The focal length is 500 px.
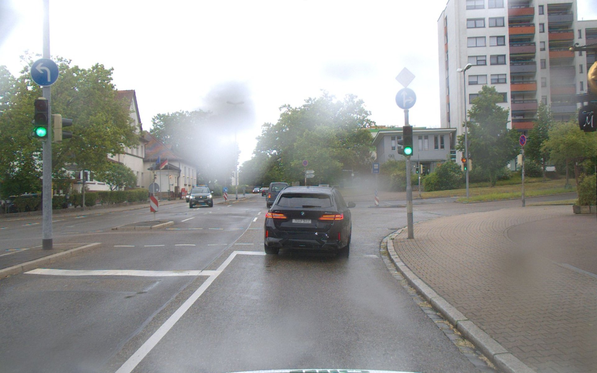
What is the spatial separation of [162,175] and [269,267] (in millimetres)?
60723

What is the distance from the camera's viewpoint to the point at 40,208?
121 ft

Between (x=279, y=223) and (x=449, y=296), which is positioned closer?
(x=449, y=296)

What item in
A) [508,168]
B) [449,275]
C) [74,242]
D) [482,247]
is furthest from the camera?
[508,168]

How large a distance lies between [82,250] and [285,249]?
4.70m

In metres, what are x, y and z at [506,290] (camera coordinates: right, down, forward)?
(2.76, 1.39, 6.82)

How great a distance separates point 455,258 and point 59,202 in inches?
1381

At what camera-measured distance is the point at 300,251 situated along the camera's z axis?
394 inches

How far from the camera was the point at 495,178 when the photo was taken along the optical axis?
54207mm

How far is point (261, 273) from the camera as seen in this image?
902 cm

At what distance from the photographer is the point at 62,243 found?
42.1 feet

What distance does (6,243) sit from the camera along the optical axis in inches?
536

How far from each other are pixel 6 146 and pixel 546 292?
34.6 m

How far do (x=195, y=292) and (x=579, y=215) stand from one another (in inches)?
597

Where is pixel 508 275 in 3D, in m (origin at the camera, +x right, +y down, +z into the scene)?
(3.22, 1.38, 7.88)

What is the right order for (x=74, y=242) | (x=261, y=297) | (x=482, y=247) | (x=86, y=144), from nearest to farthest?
(x=261, y=297) → (x=482, y=247) → (x=74, y=242) → (x=86, y=144)

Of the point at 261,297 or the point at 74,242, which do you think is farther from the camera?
the point at 74,242

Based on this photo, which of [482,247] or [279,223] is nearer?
[279,223]

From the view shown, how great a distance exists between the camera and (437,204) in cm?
3693

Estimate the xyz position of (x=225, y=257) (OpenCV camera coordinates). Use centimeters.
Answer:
(-162, 147, 1045)

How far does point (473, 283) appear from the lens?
24.6 ft

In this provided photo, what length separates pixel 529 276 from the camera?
7.68 m

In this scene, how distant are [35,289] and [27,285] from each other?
28cm
